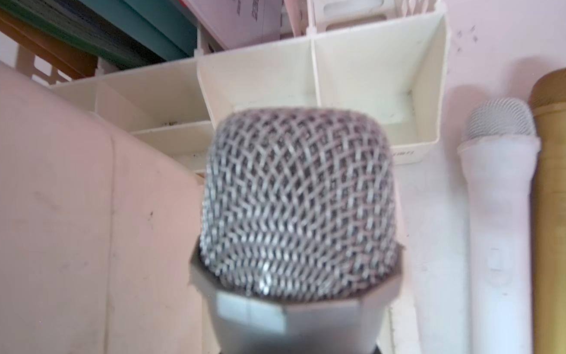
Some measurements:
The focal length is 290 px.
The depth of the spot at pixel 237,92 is 236 millimeters.
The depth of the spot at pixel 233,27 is 220 millimeters.
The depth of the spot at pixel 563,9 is 248 millimeters.
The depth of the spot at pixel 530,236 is 196 millimeters.
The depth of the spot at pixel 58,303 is 91 millimeters.
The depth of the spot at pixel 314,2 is 294 millimeters.
